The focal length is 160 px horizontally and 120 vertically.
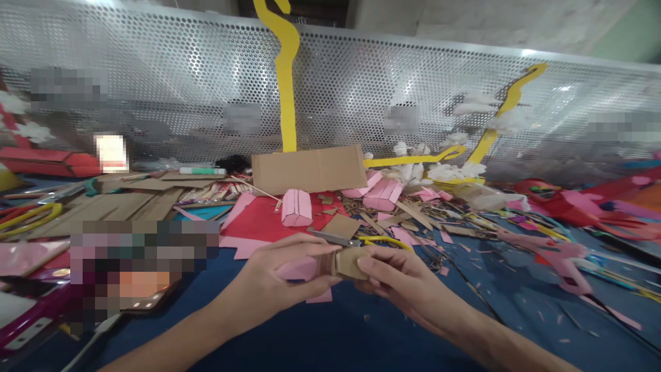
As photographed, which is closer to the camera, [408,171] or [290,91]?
[290,91]

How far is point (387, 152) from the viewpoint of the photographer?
0.551 meters

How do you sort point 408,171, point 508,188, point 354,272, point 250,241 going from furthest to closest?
point 508,188 > point 408,171 > point 250,241 > point 354,272

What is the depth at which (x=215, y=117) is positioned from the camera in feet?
1.847

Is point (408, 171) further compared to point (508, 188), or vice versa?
point (508, 188)

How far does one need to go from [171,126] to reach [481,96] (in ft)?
3.167

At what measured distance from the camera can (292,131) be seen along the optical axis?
441mm

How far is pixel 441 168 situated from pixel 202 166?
2.592ft

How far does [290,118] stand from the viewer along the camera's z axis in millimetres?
424

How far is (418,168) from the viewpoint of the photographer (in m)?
0.562

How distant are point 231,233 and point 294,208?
14.1 centimetres

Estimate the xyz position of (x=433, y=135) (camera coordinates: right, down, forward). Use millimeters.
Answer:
(356, -213, 523)

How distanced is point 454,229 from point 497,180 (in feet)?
1.627

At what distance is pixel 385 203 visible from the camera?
41.2 cm

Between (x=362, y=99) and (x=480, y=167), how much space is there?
466mm

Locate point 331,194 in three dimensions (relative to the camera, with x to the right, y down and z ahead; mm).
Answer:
(24, 38, 488)

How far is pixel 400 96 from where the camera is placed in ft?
1.472

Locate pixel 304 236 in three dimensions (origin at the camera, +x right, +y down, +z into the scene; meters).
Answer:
(-0.023, 0.086, 0.208)

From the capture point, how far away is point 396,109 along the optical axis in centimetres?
47.2

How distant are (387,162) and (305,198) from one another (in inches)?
12.46

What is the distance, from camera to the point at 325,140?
52.3 centimetres

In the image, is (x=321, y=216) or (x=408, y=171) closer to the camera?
(x=321, y=216)

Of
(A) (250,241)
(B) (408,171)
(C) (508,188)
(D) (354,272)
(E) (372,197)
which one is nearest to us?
(D) (354,272)
